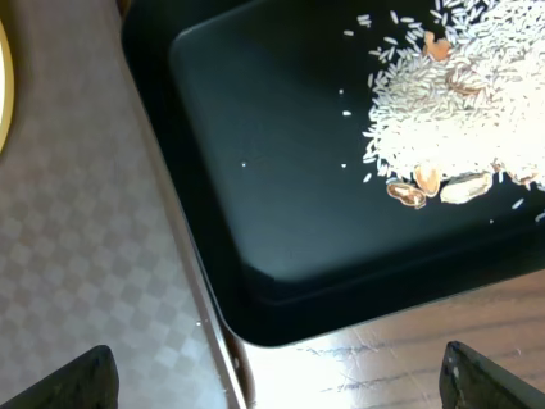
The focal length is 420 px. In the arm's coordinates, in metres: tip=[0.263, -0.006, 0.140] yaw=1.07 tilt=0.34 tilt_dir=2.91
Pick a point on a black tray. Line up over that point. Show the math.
Black tray: pixel (323, 257)
Going straight down, the gripper lands at: (295, 262)
Error right in the image ≈ 0.016 m
Error up in the image ≈ 0.004 m
Image right, in the arm's axes = (cos(yaw), sin(yaw)) = (cos(1.07), sin(1.07)) = (0.480, 0.877)
Image up, in the arm's axes = (-sin(yaw), cos(yaw)) = (-0.877, 0.480)
Move = error right * image right + error up * image up = 0.016 * (0.480, 0.877) + 0.004 * (-0.877, 0.480) = (0.004, 0.016) m
New position = tip + move = (0.263, -0.006) + (0.004, 0.016) = (0.267, 0.010) m
Length of the move = sqrt(0.004^2 + 0.016^2) = 0.016 m
Lined up before the move (within 0.02 m)? 0.016 < 0.02, so yes
